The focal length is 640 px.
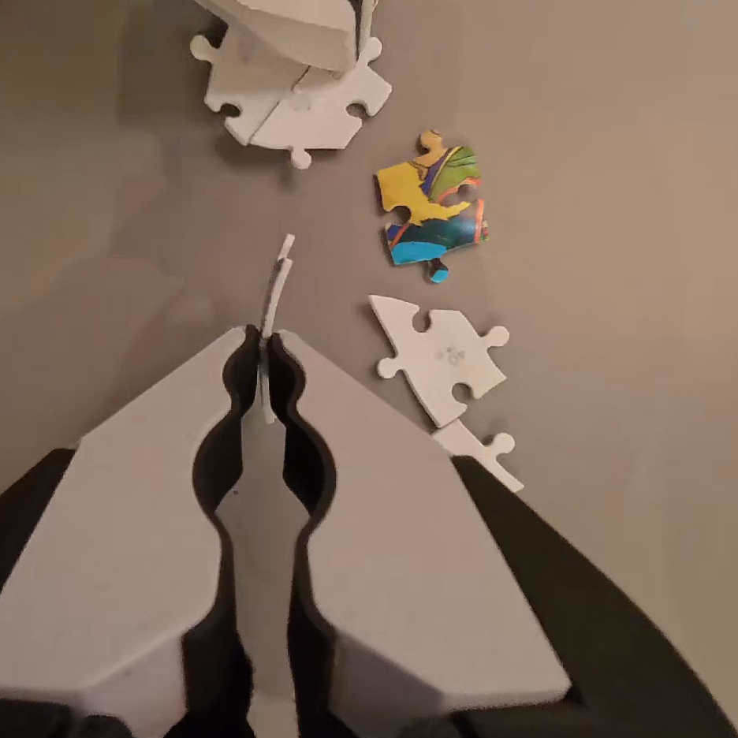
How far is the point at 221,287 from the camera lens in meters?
0.172

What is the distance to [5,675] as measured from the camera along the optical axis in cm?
5.8

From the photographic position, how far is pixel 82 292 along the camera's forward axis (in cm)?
16.3

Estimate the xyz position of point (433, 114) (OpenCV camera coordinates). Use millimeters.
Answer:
(14, -71, 188)

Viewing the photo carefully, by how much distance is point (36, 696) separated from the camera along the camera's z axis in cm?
5.7

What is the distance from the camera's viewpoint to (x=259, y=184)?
6.92 inches

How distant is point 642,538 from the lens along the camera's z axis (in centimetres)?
19.2

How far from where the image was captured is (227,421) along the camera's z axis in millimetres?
99

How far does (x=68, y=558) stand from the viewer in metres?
0.071

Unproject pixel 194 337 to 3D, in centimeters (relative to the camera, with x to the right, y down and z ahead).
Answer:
(-5.0, -0.8, 16.9)

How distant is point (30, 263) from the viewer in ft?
0.527
